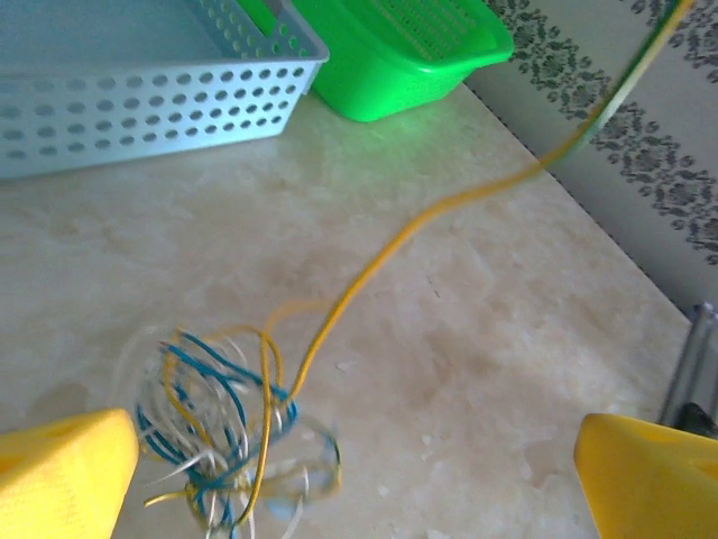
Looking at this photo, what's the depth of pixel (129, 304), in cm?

It's 24.9 cm away.

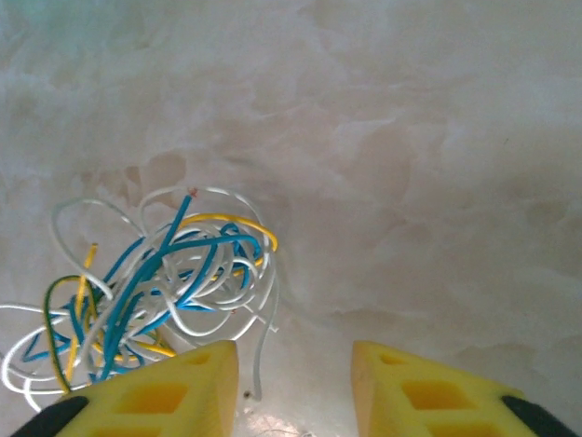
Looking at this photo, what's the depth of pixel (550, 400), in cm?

It's 9.3 cm away.

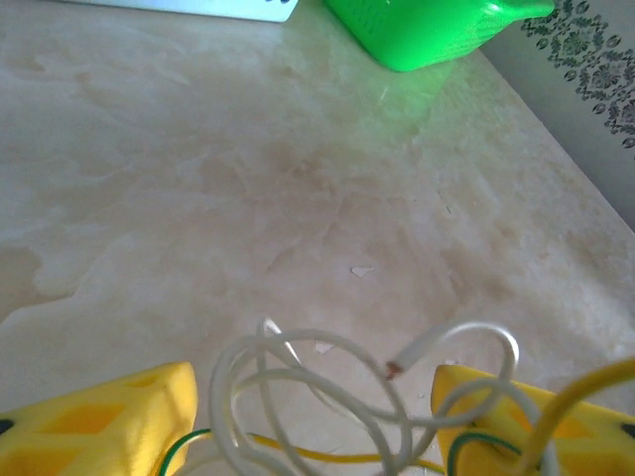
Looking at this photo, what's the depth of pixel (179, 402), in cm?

It's 8.4 cm away.

